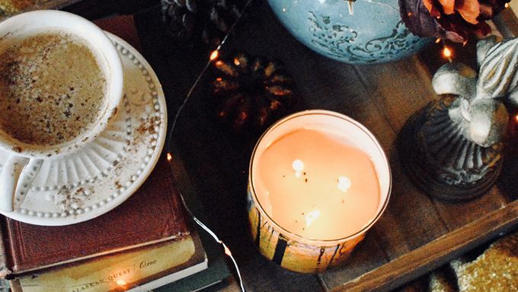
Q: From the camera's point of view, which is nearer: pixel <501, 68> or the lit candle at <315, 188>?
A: Pixel <501, 68>
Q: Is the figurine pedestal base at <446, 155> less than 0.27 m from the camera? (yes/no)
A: No
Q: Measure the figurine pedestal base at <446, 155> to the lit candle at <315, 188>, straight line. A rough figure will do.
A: Around 0.10 m
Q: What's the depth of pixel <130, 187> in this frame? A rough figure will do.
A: Around 0.60 m
